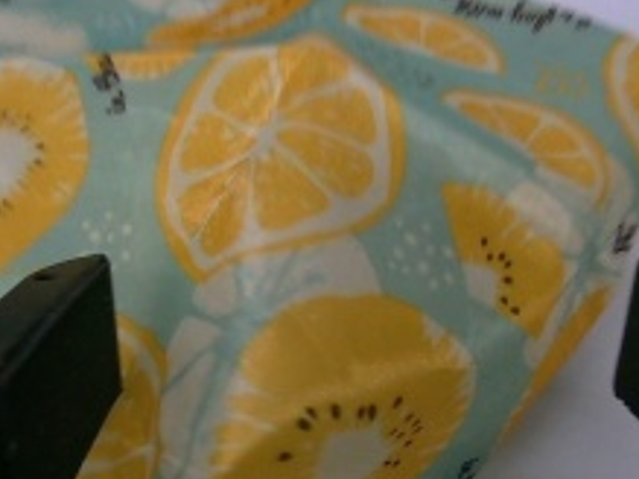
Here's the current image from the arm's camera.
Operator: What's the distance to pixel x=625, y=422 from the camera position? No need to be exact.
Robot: 14 cm.
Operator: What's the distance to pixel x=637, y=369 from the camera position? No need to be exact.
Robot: 9 cm.
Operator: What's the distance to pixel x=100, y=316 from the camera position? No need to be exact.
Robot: 9 cm.
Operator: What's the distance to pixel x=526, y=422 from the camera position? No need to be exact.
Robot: 14 cm.
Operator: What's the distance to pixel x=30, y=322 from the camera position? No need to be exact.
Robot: 7 cm.
